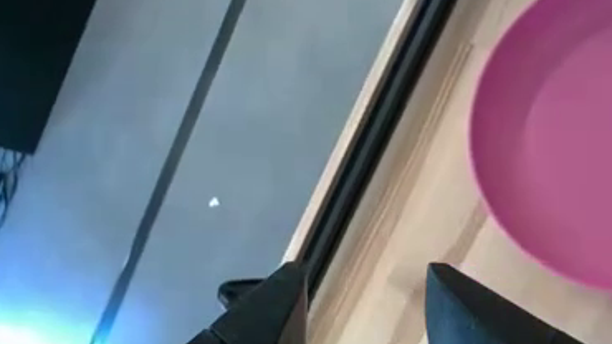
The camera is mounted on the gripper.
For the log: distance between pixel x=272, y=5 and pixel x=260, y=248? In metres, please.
0.80 m
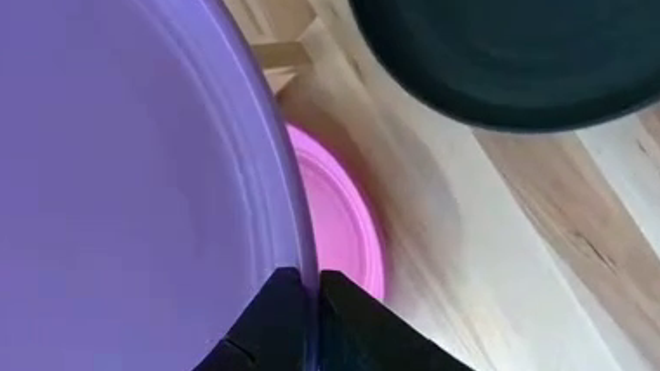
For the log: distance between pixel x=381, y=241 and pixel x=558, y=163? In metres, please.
0.11 m
